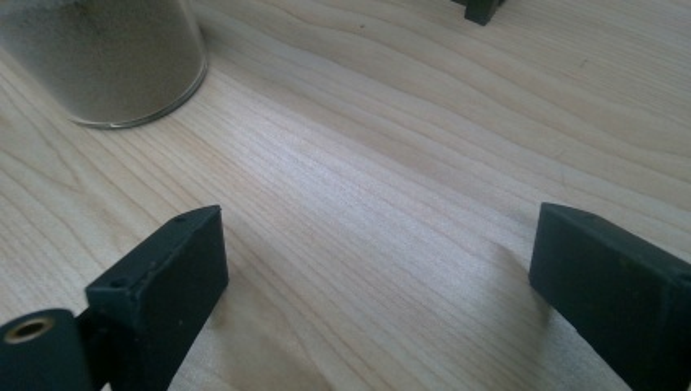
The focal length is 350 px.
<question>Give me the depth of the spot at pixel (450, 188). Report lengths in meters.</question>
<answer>0.102 meters</answer>
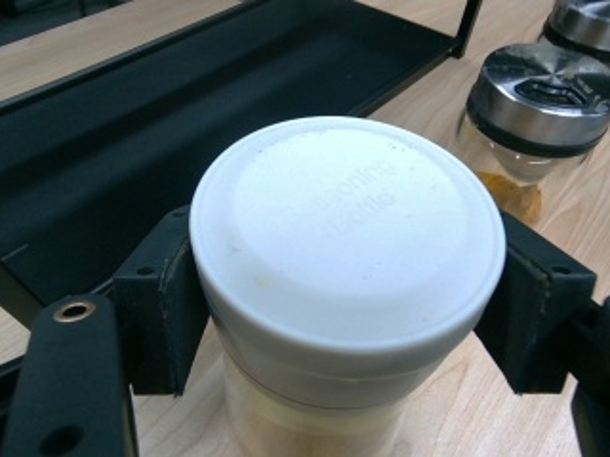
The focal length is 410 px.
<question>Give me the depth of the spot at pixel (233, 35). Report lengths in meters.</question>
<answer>0.407 meters</answer>
